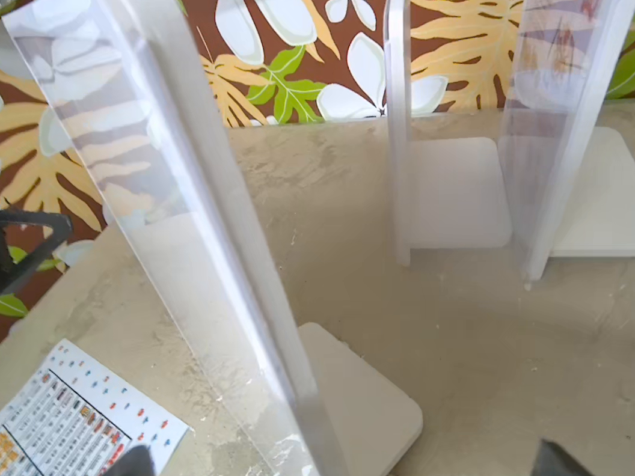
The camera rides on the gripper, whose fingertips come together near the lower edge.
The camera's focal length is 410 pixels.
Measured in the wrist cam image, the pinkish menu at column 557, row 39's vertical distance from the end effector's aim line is 7.8 cm up.
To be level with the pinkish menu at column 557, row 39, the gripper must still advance 21.4 cm.
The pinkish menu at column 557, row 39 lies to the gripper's right.
